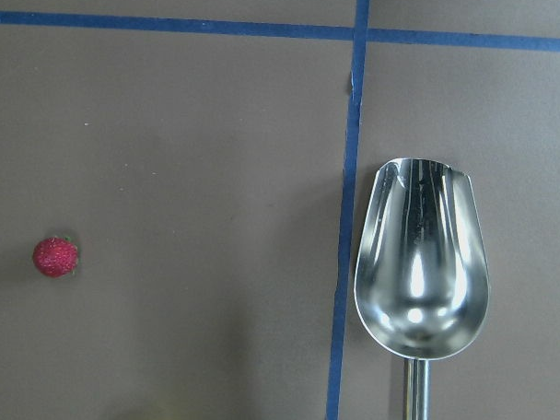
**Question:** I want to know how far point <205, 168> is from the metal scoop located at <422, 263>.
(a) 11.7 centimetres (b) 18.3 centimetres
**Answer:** b

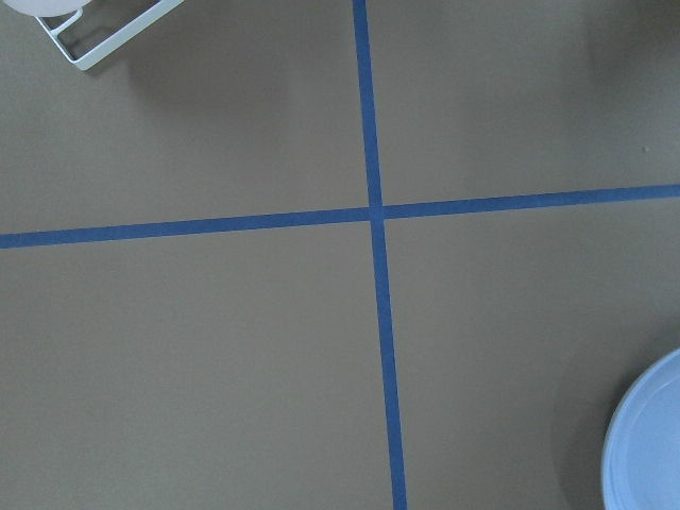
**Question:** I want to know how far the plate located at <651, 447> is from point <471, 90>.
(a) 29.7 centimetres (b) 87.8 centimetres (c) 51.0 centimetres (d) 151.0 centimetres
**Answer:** a

